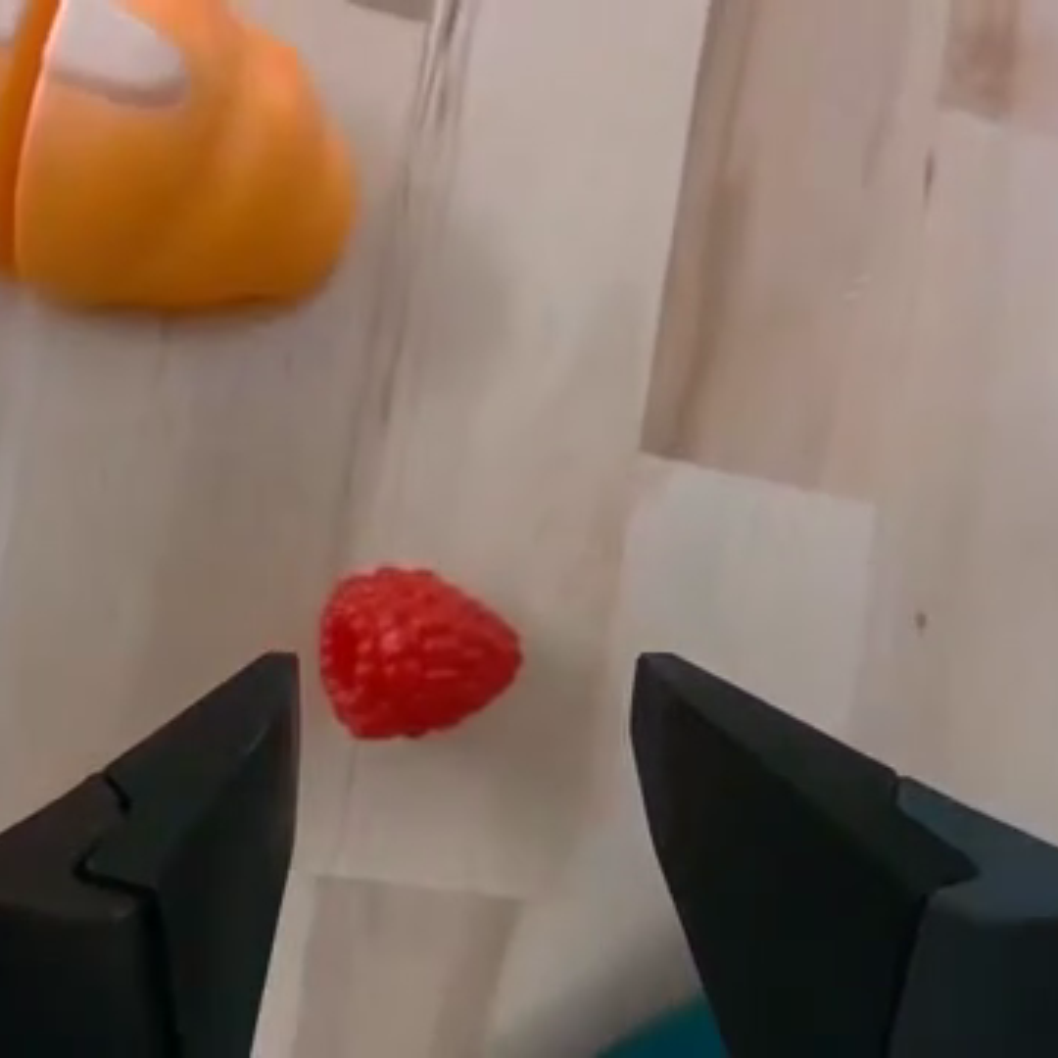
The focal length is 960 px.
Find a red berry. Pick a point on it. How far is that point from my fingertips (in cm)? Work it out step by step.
Where the fingertips would meet: pixel (485, 704), depth ≈ 11.0 cm
Red berry: pixel (421, 650), depth ≈ 12.0 cm
Forward = object depth - fingertip depth = 12.0 - 11.0 = 1.0 cm
Right of the fingertips ≈ -0.7 cm
Down from the fingertips ≈ -0.5 cm
Total distance = sqrt(forward^2 + right^2 + down^2) = sqrt(1.0^2 + (-0.7)^2 + (-0.5)^2) = 1.3 cm
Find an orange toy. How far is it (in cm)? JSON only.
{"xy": [92, 133], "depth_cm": 10.3}
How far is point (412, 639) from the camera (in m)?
0.120
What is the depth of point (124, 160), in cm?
10.5
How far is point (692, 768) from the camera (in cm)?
9.0
